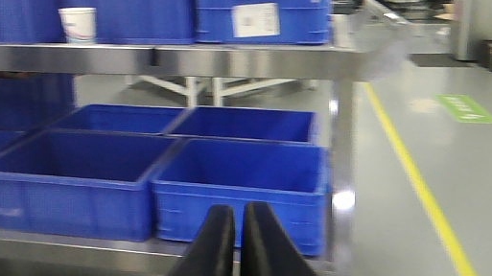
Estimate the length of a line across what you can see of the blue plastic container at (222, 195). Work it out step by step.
Real span ≈ 40.0 cm
Edge pixels: (155, 192), (325, 200)
Apparent span = √((325 - 155)² + (200 - 192)²) = 170 px
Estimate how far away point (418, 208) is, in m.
2.080
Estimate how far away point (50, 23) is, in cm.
110.4
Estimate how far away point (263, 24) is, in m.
1.073
